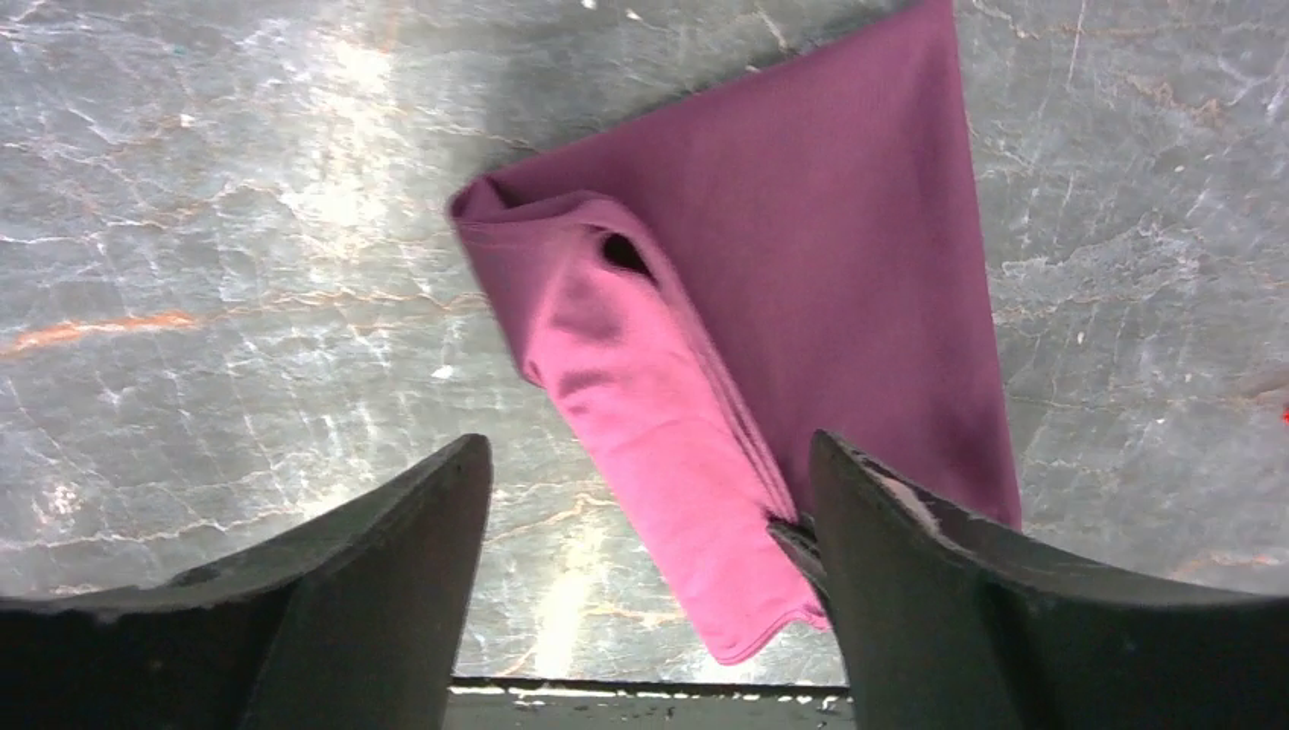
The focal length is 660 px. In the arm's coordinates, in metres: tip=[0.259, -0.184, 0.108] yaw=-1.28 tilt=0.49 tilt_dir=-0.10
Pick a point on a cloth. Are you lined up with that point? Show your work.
Cloth: at (727, 257)
Where the gripper would land: (600, 321)
Gap right in the image ~ 0.048 m
Gap up in the image ~ 0.015 m
Image right, in the arm's axes = (cos(yaw), sin(yaw)) = (cos(-1.28), sin(-1.28)) = (0.287, -0.958)
Image up, in the arm's axes = (-sin(yaw), cos(yaw)) = (0.958, 0.287)
Move = gap right * image right + gap up * image up = 0.048 * (0.287, -0.958) + 0.015 * (0.958, 0.287) = (0.028, -0.042) m
Target = tip + move = (0.259, -0.184) + (0.028, -0.042) = (0.287, -0.226) m
Length of the move = sqrt(0.028**2 + (-0.042)**2) = 0.050 m
Lined up (within 0.02 m)? 0.050 >= 0.02, so no
